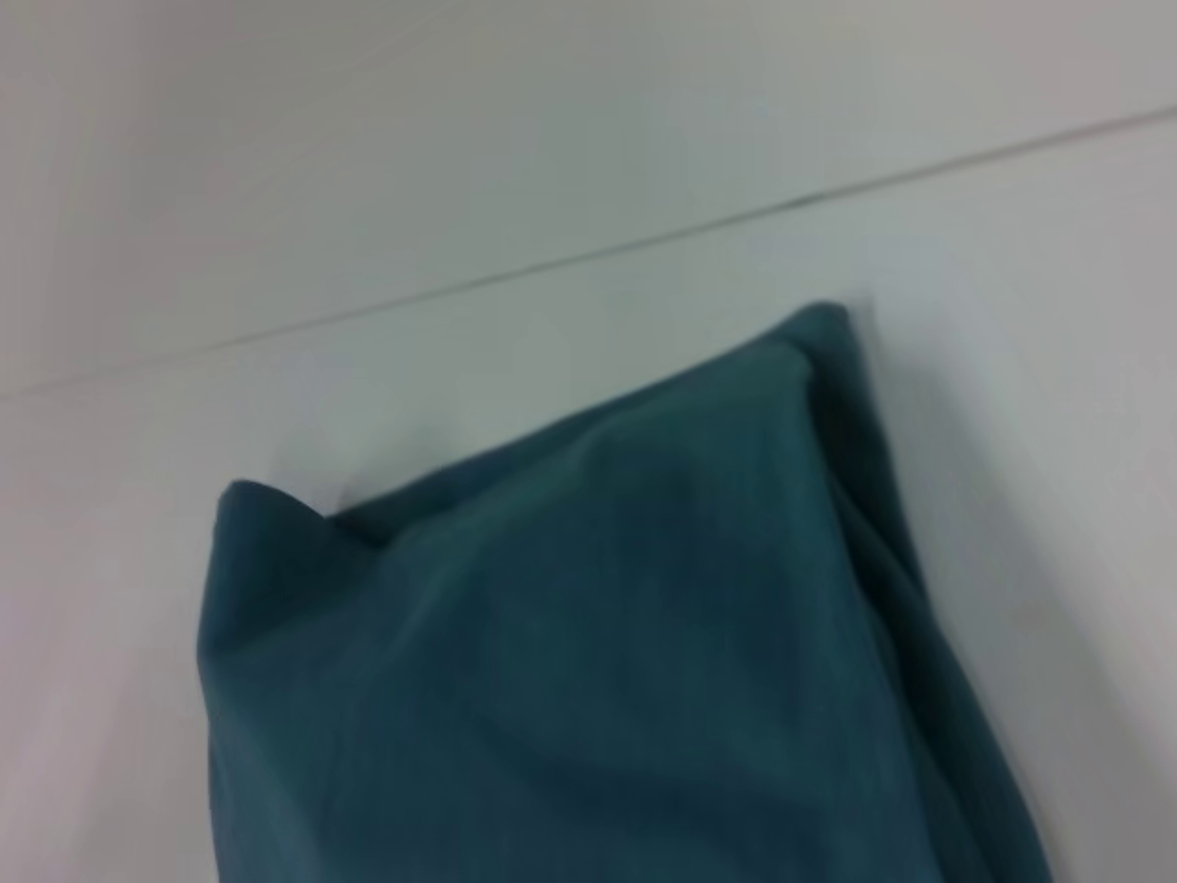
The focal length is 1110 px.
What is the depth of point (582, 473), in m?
0.315
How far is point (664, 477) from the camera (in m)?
0.303
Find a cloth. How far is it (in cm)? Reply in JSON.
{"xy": [635, 644], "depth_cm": 28.1}
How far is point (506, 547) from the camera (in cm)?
31.0
